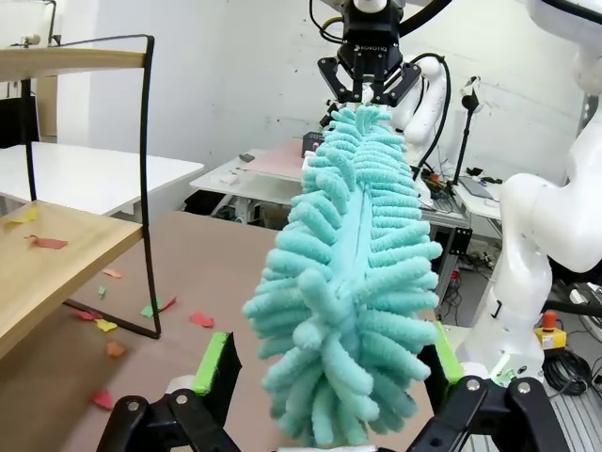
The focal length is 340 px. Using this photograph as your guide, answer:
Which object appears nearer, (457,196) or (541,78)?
(457,196)

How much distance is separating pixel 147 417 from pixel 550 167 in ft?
13.342

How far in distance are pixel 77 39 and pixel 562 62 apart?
419.3 cm

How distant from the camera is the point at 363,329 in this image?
112 millimetres

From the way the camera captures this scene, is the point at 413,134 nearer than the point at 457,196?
Yes

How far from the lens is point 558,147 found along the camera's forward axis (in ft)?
9.460

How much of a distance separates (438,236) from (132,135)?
2.026 m

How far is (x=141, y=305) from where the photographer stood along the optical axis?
46.0 centimetres

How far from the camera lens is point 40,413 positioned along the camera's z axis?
0.250m

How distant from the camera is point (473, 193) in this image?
5.934 ft

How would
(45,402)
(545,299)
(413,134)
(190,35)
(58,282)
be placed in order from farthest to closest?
(190,35), (413,134), (545,299), (45,402), (58,282)

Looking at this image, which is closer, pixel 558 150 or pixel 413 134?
pixel 413 134

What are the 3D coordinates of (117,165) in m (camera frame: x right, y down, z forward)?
(-0.673, -0.242, 1.101)

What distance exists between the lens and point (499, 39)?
2.530 metres

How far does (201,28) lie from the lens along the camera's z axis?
2356 mm

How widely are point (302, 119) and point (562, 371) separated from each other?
2.989 metres

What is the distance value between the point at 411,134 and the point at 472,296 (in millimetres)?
1466

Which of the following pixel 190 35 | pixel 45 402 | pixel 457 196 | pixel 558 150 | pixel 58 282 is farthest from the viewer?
pixel 558 150

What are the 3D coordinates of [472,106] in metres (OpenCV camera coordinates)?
(1.002, -0.731, 1.734)

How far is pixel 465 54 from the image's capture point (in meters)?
2.655

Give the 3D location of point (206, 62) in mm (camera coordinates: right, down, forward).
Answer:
(-830, -1471, 2642)

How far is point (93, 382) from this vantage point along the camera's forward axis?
314mm

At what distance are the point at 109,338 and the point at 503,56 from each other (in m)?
3.640
